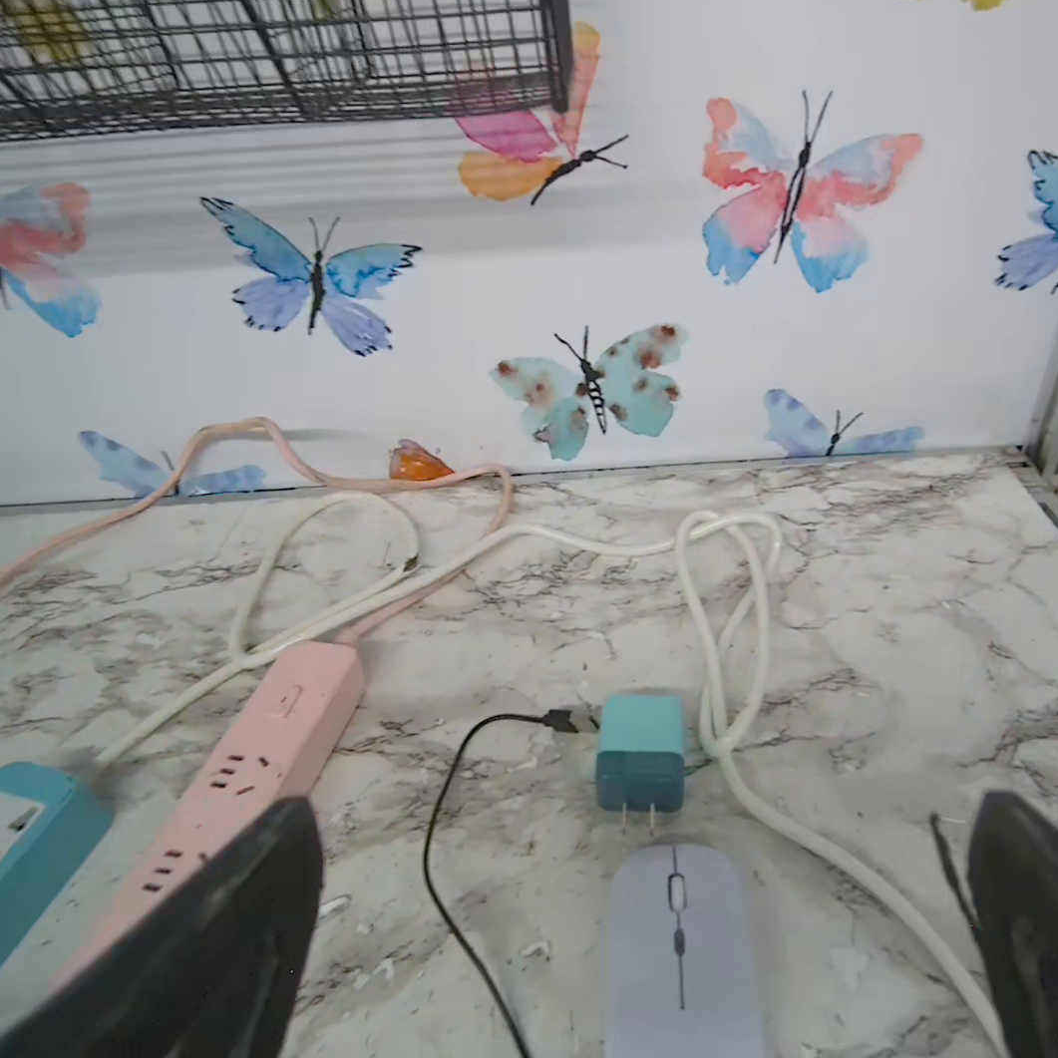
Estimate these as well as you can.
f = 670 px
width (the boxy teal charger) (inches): 1.6
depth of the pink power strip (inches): 12.4
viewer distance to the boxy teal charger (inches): 12.3
